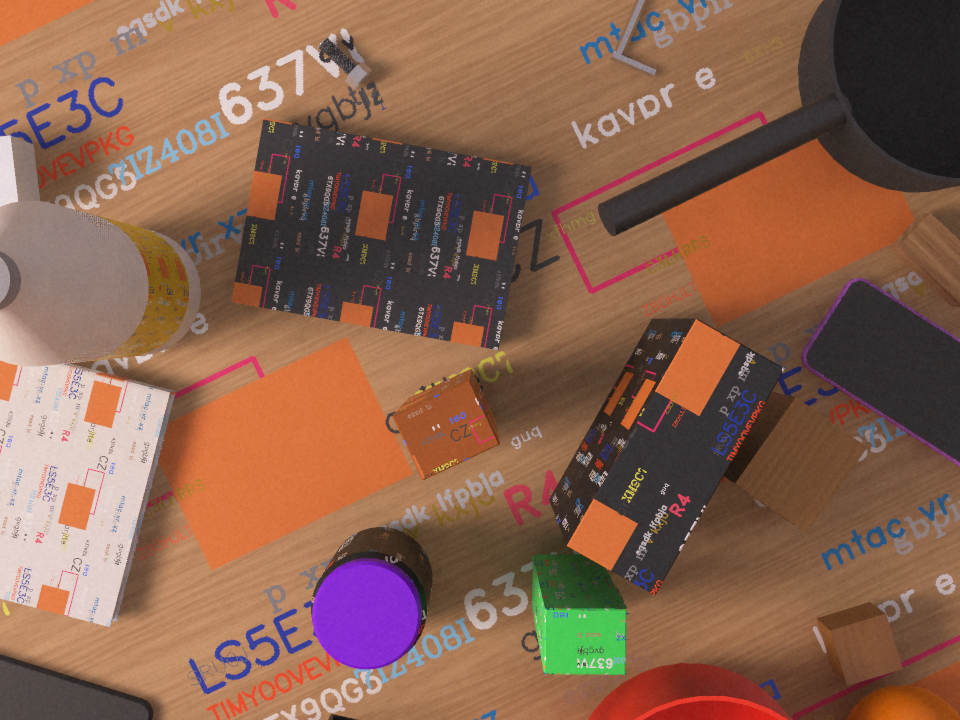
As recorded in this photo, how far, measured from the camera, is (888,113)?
0.97 meters

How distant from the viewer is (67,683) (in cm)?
97.7

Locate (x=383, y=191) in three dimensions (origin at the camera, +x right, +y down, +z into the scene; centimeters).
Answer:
(-6.5, -11.4, 95.3)

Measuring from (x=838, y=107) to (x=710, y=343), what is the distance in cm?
20.5

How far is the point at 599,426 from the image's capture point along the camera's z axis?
3.053ft

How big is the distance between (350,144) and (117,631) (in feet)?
1.23

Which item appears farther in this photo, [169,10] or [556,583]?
[169,10]

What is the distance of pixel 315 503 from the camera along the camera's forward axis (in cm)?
98.2

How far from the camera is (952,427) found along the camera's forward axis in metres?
0.97

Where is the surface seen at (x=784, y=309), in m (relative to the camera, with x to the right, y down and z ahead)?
(0.212, -0.035, 0.978)

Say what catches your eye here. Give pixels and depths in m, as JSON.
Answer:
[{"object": "block", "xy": [793, 460], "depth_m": 0.894}, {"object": "box", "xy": [660, 447], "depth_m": 0.778}]

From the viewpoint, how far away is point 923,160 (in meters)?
0.97

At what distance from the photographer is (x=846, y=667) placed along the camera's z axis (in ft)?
3.10

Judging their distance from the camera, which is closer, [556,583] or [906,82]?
[556,583]

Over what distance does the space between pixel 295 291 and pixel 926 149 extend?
0.45 m

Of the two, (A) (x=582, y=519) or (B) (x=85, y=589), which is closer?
(A) (x=582, y=519)

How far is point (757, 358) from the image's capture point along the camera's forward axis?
77.6 cm

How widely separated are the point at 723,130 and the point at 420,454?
0.34m
